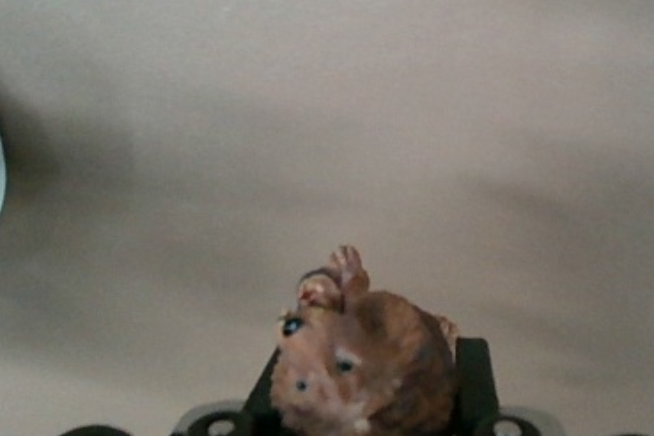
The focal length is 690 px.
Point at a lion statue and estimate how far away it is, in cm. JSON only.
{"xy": [365, 394], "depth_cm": 11.1}
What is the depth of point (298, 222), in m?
0.269
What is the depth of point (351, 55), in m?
0.246
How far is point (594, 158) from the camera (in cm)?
24.9
